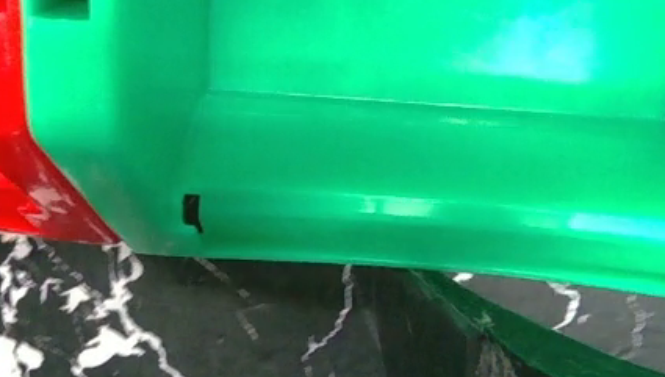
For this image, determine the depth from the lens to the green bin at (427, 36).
Looks like 14.7 cm.
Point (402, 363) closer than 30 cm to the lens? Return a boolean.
True
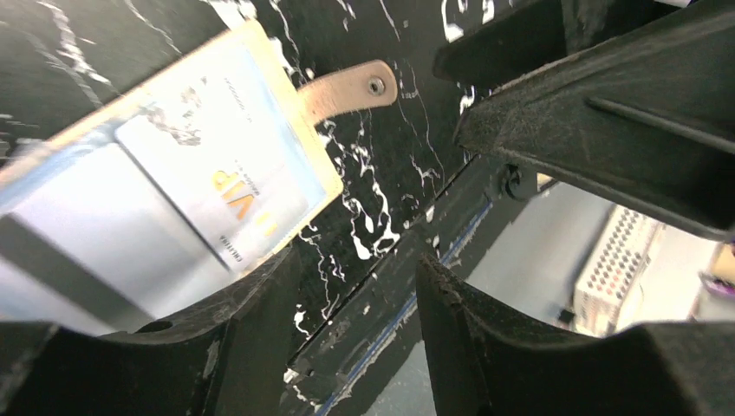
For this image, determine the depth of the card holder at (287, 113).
Looks like 18.7 cm.
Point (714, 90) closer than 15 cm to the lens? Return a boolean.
True
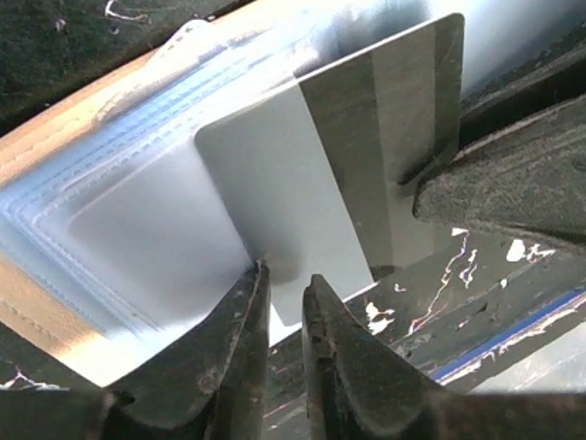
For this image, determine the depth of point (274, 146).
Looks like 12.2 cm.
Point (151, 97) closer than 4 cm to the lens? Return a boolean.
False
